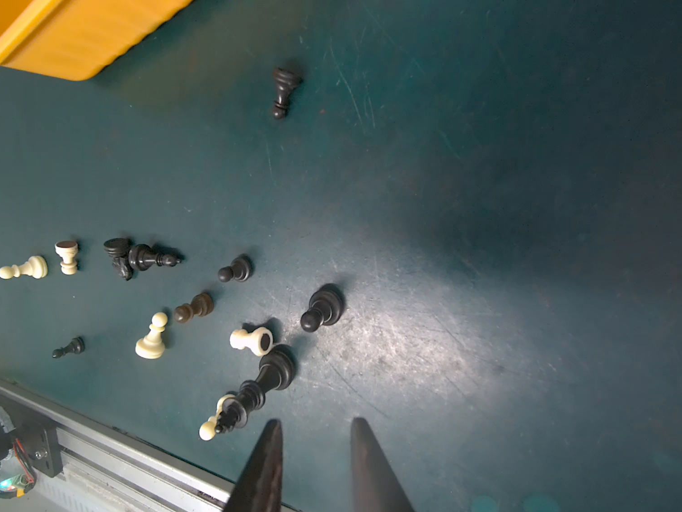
Prompt: If the gripper needs to reach the black pawn at (239, 270), does it go left or right from the camera's viewpoint?
Response: left

Prompt: Rotating the picture 90 degrees counterclockwise, which would sit farther left, the dark pawn at (287, 82) or the black pawn at (239, 270)?
Response: the dark pawn

